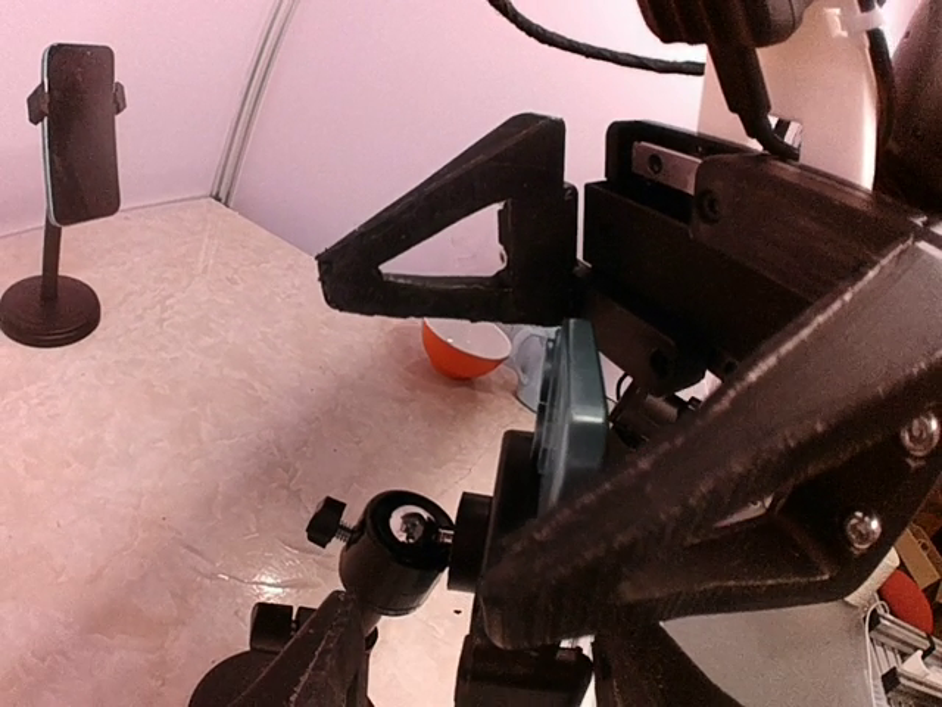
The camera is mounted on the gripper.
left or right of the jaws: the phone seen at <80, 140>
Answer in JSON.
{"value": "left"}

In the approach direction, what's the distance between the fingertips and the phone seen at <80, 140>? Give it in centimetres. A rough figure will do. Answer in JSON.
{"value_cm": 28}

